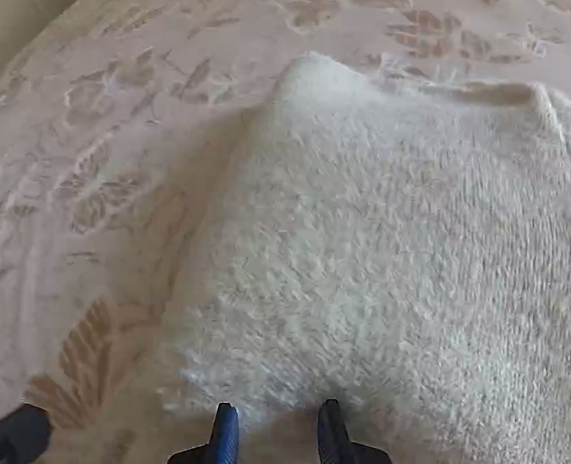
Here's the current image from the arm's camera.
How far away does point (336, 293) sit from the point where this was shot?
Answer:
131 millimeters
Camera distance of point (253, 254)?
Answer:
147 millimeters
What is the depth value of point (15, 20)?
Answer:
1168 millimeters
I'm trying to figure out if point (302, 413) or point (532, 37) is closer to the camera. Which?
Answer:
point (302, 413)
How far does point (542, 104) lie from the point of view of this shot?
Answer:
167 millimeters
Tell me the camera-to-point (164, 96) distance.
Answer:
373 millimeters
